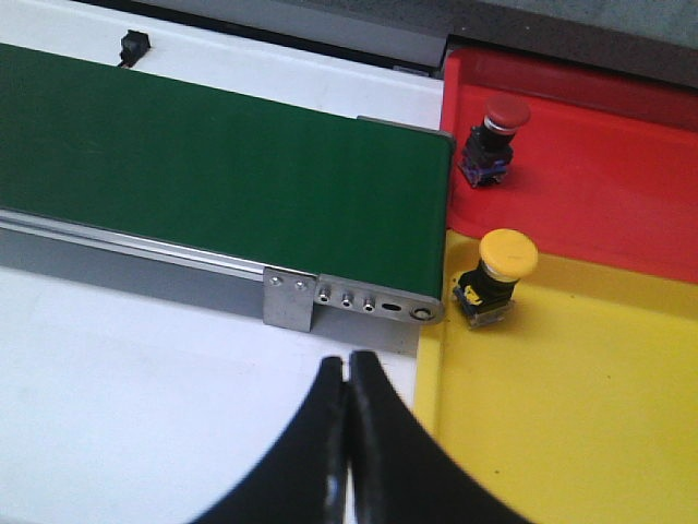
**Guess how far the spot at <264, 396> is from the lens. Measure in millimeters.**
350mm

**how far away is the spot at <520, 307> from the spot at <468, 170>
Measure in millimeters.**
136mm

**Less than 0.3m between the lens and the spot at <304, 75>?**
no

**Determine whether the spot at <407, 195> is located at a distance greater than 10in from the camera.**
yes

